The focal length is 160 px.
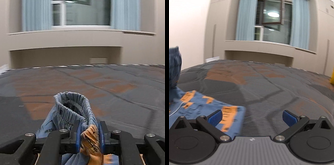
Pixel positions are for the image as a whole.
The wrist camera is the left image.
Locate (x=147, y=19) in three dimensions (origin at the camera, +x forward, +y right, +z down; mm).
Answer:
(1958, 921, -904)

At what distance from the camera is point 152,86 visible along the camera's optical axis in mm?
807

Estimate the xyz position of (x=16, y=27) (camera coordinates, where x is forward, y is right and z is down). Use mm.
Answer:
(1928, -920, -767)

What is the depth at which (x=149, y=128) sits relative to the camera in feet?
1.382

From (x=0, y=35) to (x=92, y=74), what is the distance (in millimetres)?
1305

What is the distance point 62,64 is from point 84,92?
158.1 centimetres

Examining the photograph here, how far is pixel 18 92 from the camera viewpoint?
2.426 ft

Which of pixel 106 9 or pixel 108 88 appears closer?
pixel 108 88

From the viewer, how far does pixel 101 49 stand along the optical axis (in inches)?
90.48

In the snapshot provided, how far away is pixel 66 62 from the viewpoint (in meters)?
2.259

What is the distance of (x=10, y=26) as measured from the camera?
1.706 meters

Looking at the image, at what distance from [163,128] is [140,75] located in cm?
66.6

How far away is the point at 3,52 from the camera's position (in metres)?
1.699

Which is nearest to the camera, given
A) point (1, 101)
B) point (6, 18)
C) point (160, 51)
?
point (1, 101)

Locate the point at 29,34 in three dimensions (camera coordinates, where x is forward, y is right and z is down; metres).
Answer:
(1.680, -0.620, -0.559)

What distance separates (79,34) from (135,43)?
70.4 cm

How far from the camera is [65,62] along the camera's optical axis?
226.1 centimetres

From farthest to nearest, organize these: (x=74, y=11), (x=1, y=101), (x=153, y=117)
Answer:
(x=74, y=11) → (x=1, y=101) → (x=153, y=117)

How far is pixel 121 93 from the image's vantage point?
2.340ft

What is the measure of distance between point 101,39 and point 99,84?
3.574 ft

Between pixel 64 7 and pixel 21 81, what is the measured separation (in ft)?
5.896

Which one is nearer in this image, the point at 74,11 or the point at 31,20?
the point at 31,20

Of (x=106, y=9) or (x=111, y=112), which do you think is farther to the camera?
(x=106, y=9)
